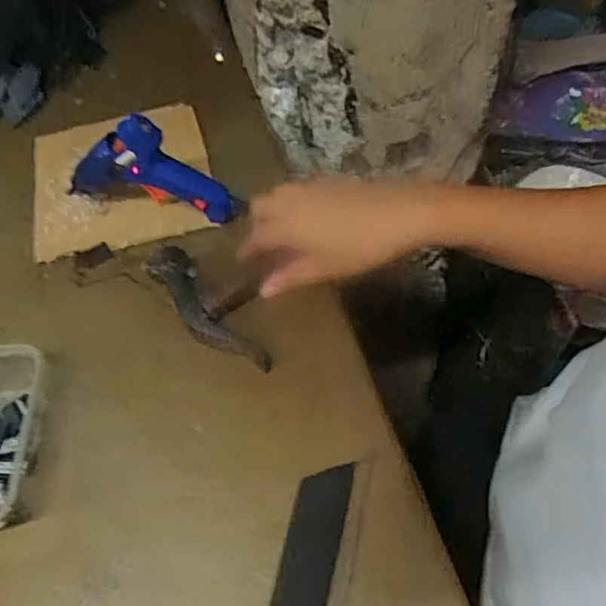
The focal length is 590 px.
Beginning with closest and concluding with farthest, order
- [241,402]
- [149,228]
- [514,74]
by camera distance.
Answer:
[241,402]
[149,228]
[514,74]

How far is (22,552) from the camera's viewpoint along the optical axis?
1.152ft

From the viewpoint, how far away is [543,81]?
77.1 cm

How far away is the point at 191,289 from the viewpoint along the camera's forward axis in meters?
0.433

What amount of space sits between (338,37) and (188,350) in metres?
0.269

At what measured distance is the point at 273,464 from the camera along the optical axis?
0.372 m

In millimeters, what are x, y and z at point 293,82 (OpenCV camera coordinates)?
(-9, -207, 555)

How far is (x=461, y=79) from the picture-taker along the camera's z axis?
0.527 meters

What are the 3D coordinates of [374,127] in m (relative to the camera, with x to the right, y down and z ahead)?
(0.065, -0.161, 0.542)

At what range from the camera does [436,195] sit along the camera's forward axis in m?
0.388

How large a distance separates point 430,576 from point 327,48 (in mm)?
386

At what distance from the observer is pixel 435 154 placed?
1.927 feet

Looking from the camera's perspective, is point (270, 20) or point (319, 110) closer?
point (270, 20)

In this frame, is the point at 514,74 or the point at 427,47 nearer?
the point at 427,47

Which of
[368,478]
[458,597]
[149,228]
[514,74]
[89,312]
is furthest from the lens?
[514,74]

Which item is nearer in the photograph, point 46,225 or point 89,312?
point 89,312

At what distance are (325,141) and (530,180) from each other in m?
0.319

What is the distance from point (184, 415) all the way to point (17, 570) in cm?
13.0

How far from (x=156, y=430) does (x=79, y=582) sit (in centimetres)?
9.9

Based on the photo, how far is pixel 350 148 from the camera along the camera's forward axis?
1.823 ft

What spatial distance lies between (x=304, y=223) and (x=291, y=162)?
8.81 inches

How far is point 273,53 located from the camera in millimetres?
518

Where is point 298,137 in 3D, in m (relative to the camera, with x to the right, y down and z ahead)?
(-0.005, -0.170, 0.606)
